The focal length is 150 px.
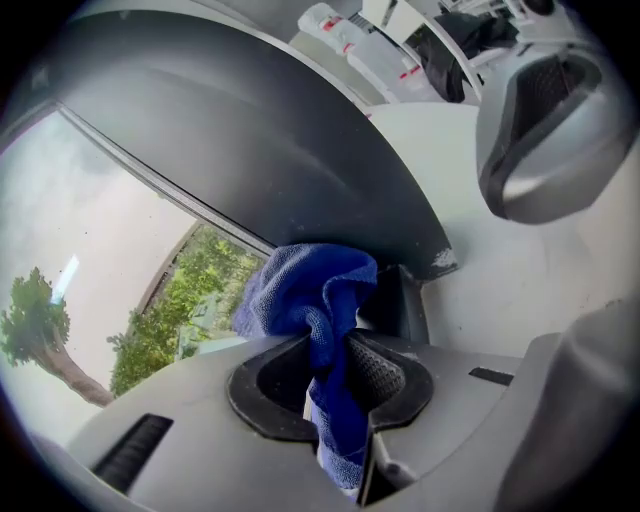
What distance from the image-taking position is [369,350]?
69 mm

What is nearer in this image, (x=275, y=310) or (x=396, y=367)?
(x=396, y=367)

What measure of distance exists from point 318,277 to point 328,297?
15mm

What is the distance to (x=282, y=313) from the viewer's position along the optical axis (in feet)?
0.294

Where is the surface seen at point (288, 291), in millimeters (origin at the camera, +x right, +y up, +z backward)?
(-23, -23, -94)

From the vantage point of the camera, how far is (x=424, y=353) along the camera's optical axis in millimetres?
57

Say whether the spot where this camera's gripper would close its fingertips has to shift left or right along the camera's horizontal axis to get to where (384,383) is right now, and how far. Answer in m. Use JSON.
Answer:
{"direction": "right", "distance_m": 0.022}

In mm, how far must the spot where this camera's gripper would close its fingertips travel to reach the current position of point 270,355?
60

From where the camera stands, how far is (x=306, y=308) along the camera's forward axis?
90 millimetres

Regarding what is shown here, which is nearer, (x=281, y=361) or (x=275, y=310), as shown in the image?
(x=281, y=361)

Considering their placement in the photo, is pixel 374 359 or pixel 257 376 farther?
pixel 374 359

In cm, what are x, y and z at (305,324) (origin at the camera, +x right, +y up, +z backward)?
(-1.1, -4.3, -8.9)

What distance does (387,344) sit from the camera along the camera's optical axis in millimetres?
69

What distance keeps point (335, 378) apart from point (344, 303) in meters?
0.052

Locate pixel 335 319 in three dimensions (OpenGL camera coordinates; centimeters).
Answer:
(0.7, -4.1, -9.2)

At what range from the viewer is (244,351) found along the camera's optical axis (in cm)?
6.0

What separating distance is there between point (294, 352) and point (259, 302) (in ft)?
0.118

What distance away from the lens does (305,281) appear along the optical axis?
0.098 metres

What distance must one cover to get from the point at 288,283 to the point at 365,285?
0.172ft

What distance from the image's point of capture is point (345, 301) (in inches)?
3.81

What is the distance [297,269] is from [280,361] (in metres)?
0.054

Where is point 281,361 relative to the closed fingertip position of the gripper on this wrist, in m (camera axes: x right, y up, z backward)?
(-0.028, 0.003, 0.048)

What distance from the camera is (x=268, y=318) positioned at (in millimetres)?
85

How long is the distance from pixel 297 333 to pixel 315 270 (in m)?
0.042
